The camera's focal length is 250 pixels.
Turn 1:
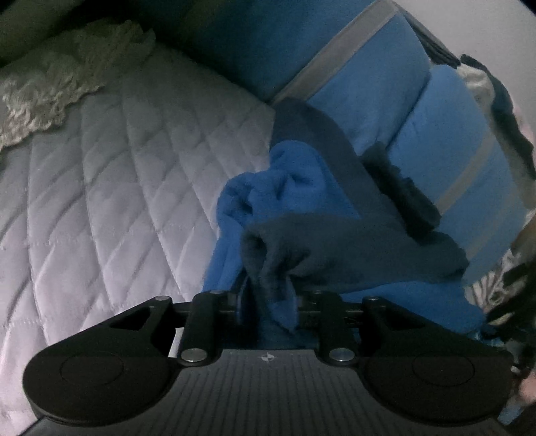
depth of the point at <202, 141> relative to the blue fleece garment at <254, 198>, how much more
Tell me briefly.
About 5.9 centimetres.
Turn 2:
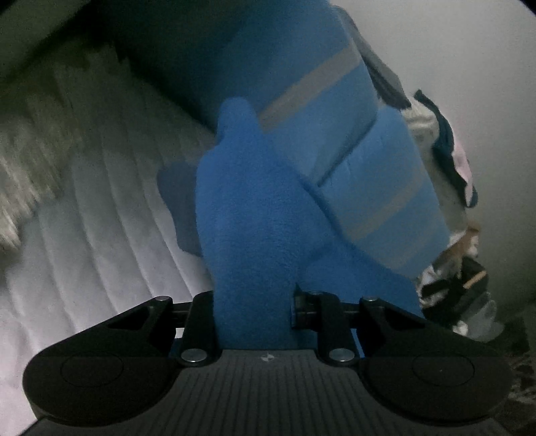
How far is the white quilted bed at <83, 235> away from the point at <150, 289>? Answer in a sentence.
The distance is about 8.0 centimetres.
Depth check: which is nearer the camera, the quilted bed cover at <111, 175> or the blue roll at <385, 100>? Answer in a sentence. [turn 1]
The closer one is the quilted bed cover.
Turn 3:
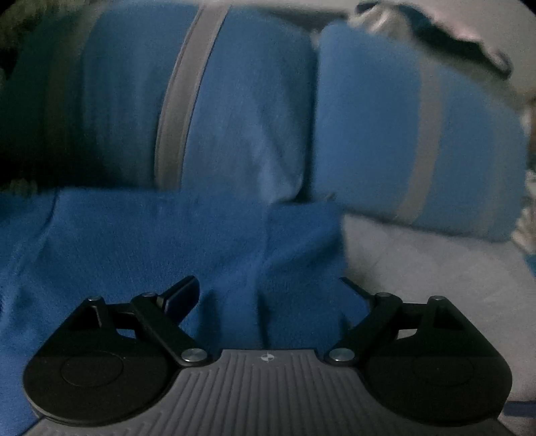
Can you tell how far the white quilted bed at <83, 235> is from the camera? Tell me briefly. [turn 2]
Depth: 17.7 centimetres.
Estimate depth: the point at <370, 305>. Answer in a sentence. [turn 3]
It's roughly 9.7 centimetres from the lens.
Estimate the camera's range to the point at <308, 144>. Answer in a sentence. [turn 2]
I'd estimate 45.1 centimetres.
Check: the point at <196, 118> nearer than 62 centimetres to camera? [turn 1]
yes
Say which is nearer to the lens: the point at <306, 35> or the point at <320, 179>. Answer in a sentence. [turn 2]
Pretty sure it's the point at <306, 35>.
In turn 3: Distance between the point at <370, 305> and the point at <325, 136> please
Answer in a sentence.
That's roughly 29.5 centimetres.
